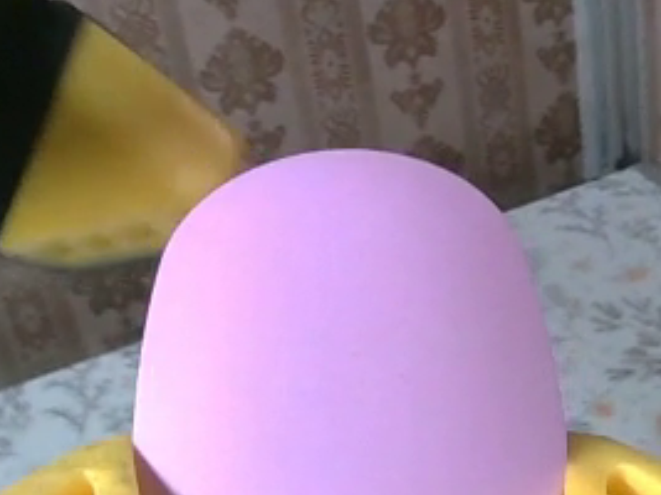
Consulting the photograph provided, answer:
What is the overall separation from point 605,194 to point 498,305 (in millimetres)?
742

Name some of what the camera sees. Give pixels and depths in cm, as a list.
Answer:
- closed case (350, 377): 8.8 cm

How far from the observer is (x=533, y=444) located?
0.087 meters

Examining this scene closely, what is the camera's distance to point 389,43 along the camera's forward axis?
78.3 centimetres

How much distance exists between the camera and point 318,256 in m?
0.094

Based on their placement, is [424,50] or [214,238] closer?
[214,238]

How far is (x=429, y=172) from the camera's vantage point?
103mm

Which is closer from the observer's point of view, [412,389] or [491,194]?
[412,389]

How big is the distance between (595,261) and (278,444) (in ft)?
2.197

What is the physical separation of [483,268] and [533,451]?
19 millimetres

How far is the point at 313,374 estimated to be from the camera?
8.8 centimetres

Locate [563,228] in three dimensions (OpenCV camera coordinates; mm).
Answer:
(185, -16, 771)

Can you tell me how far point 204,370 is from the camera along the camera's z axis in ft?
0.294

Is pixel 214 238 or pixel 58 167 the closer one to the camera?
pixel 214 238

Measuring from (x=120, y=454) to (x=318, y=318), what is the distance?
2.2 cm

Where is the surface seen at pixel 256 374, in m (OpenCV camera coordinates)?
(-0.007, 0.011, 0.088)

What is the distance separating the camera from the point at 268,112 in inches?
30.49

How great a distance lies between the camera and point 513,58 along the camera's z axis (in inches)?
32.65
